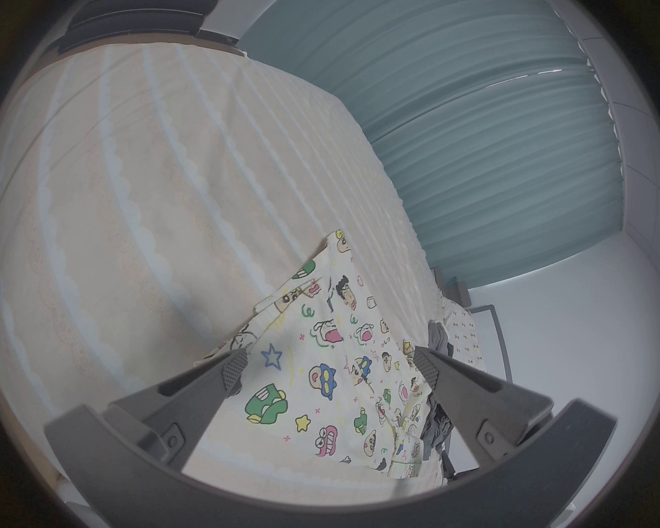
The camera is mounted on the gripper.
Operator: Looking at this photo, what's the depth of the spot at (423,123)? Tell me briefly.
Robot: 94.1 centimeters or so.
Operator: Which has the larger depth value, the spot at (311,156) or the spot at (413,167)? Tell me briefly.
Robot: The spot at (413,167) is more distant.
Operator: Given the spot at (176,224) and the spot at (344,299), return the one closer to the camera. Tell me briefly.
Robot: The spot at (176,224) is nearer.
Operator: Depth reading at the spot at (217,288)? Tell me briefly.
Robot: Depth: 15.2 centimeters.
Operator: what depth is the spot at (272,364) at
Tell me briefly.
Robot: Roughly 15.0 centimeters.
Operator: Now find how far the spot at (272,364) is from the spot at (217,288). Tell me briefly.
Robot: I'd say 8.8 centimeters.
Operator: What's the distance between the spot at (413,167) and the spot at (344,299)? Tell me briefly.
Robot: Best guess: 130.8 centimeters.
